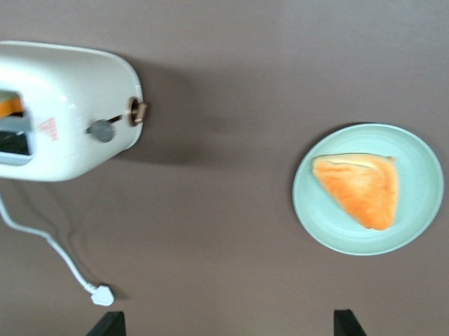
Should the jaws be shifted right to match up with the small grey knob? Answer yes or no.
no
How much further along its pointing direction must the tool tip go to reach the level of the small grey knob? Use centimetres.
22.1 centimeters
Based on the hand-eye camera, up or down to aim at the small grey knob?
up
